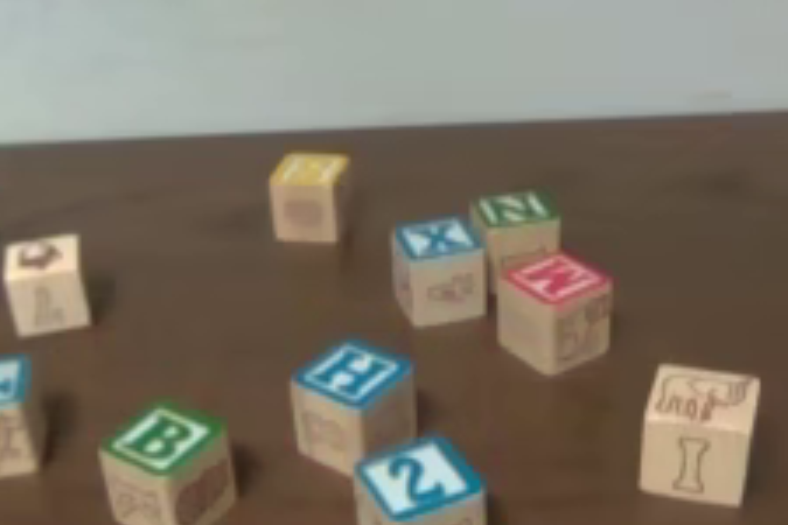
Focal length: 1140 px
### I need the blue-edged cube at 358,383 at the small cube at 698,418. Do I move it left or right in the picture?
right

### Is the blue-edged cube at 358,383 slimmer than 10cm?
yep

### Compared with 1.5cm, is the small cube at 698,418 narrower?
nope

